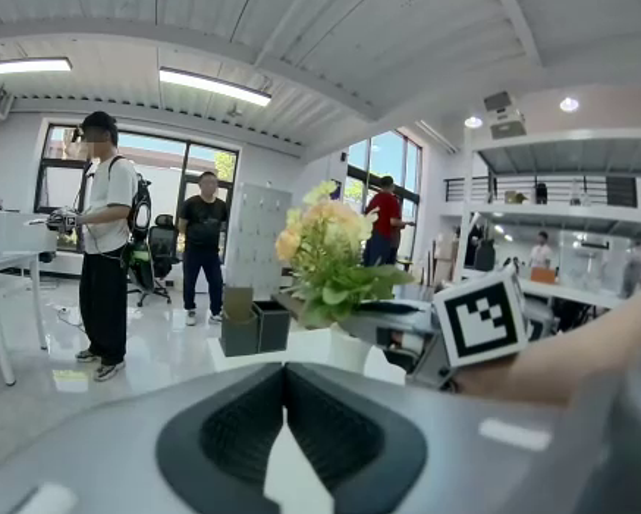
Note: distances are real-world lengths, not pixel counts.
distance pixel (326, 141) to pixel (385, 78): 5 ft
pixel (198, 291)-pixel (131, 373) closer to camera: pixel (131, 373)
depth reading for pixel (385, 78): 7 ft
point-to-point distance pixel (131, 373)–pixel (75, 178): 11 ft
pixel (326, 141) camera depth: 11 ft
